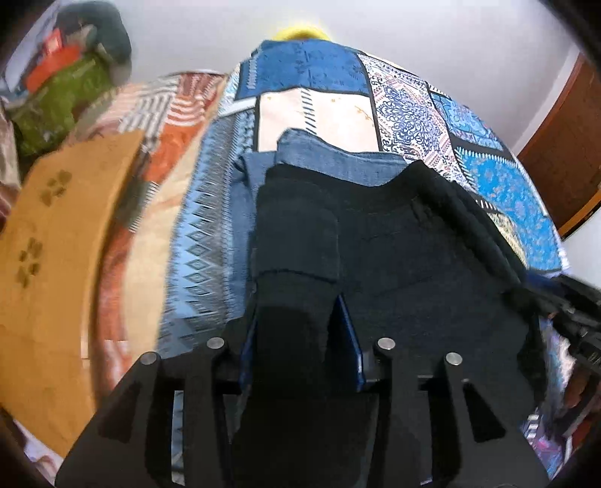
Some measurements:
Point (291, 346) vs the patchwork bedspread at (413, 113): is the first one nearer the camera? Yes or no?
Yes
How far do you reckon the patchwork bedspread at (413, 113) is from point (413, 80)?
14.1 cm
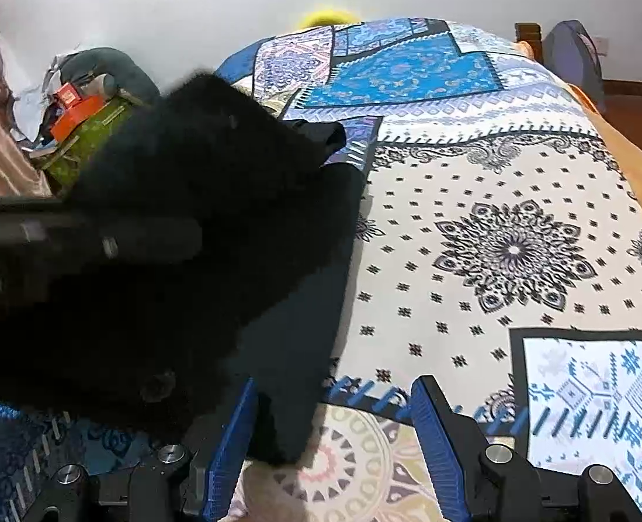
The bedspread at (512, 249) vs point (457, 325): is the first one nearer the camera? Yes or no?
No
How far do you reckon the bedspread at (512, 249) is from point (529, 206)?
4.8 cm
